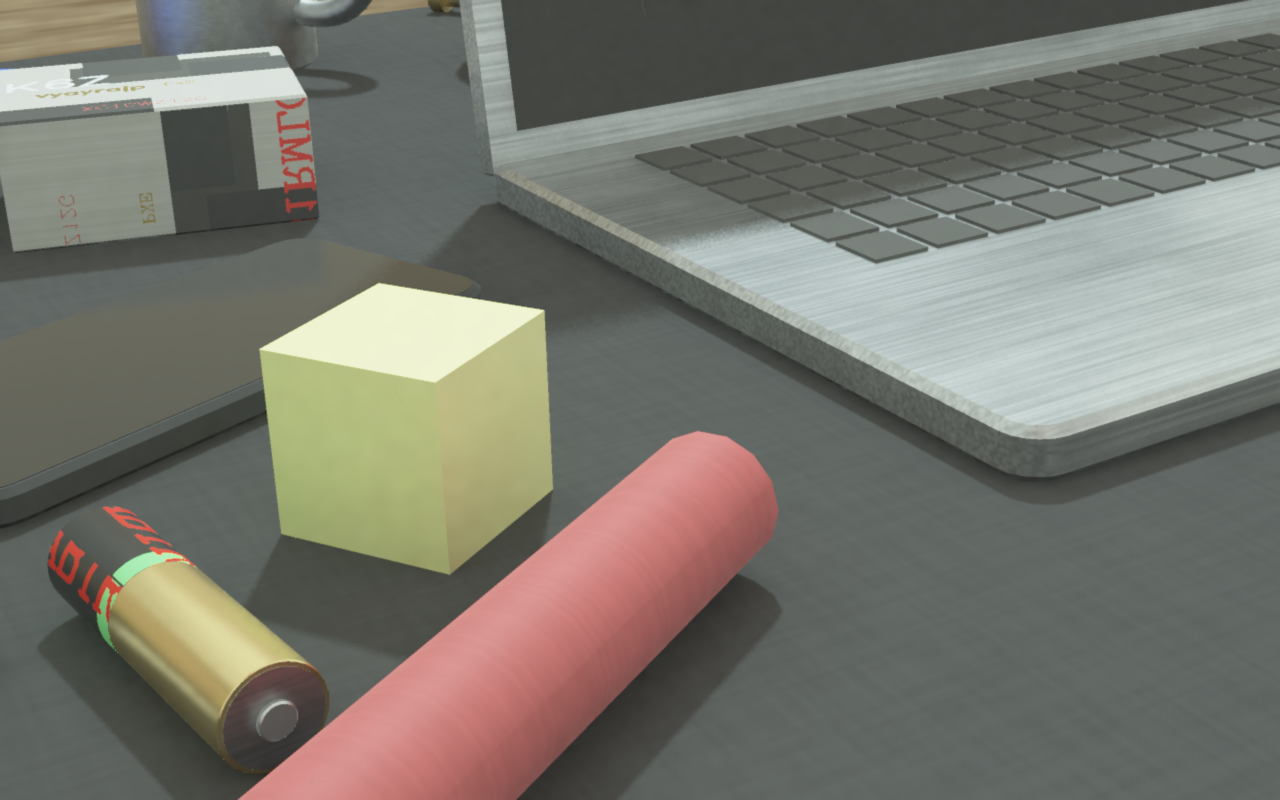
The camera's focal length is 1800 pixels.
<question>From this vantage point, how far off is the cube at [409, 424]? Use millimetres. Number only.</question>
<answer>311</answer>
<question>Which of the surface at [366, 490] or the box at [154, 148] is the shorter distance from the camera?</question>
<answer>surface at [366, 490]</answer>
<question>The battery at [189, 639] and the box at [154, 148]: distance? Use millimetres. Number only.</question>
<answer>252</answer>
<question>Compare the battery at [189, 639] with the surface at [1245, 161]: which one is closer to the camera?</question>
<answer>battery at [189, 639]</answer>
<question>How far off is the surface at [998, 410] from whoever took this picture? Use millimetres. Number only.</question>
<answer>350</answer>
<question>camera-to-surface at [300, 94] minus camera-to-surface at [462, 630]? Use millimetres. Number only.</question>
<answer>243</answer>
